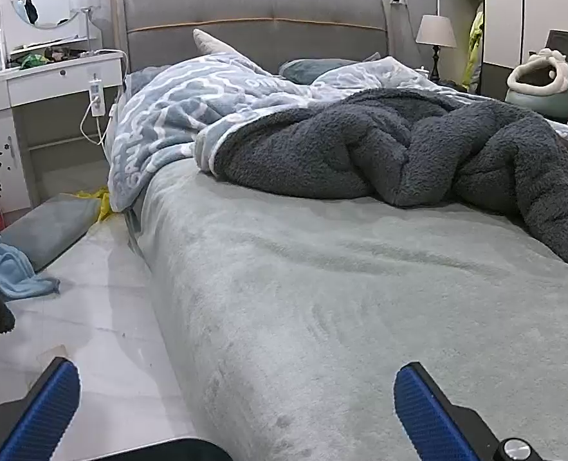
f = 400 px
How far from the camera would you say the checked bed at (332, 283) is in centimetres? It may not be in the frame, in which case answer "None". None
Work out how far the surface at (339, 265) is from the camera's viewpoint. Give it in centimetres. 41.4
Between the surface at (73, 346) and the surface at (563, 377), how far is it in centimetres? 100.0
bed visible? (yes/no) yes
